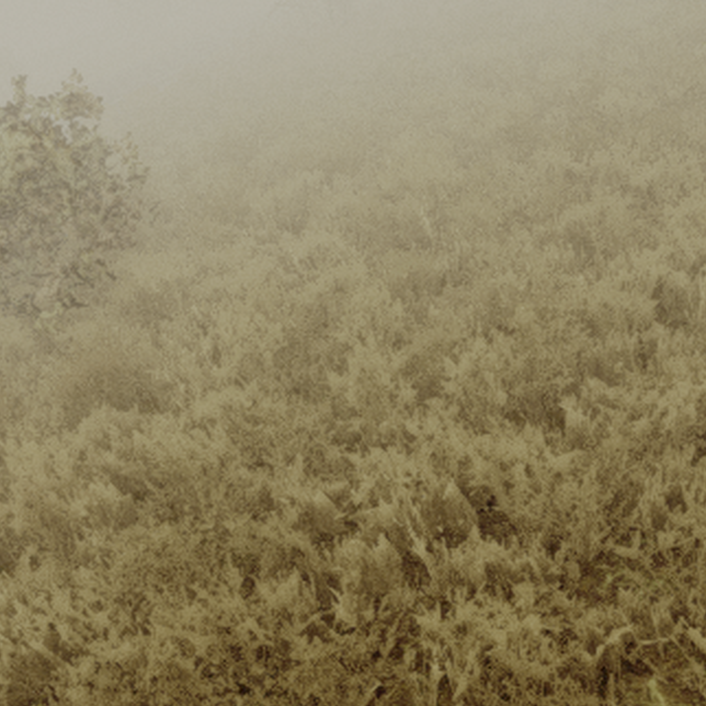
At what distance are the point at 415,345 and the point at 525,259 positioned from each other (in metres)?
1.43

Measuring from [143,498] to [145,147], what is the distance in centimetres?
1069

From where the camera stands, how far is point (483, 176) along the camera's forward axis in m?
7.10

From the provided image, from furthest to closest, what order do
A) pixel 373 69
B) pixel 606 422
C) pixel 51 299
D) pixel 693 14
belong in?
pixel 373 69
pixel 693 14
pixel 51 299
pixel 606 422

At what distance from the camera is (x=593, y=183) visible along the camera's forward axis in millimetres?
7349

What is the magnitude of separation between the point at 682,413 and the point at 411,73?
36.9 ft

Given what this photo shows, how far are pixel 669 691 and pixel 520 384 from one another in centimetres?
202

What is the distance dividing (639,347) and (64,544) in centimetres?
403

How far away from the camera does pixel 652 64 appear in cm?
1001

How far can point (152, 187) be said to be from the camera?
10.4 m

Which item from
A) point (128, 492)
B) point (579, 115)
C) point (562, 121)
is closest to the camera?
point (128, 492)

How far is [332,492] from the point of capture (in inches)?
161

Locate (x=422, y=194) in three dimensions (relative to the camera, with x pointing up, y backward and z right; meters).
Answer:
(1.60, -7.50, 0.68)

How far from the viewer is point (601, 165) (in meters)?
6.95

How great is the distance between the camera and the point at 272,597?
2959mm

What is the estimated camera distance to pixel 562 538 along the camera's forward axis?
3698 mm

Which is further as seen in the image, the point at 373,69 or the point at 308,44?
the point at 308,44

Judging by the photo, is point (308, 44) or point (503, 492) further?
point (308, 44)

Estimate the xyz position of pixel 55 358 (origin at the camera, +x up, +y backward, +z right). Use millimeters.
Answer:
(-62, -6313, -2760)

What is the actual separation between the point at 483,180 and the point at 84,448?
4524 mm

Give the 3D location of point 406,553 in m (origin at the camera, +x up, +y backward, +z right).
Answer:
(-1.12, -3.82, 0.29)

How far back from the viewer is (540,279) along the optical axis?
5259mm

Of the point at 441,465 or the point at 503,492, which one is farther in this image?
the point at 441,465
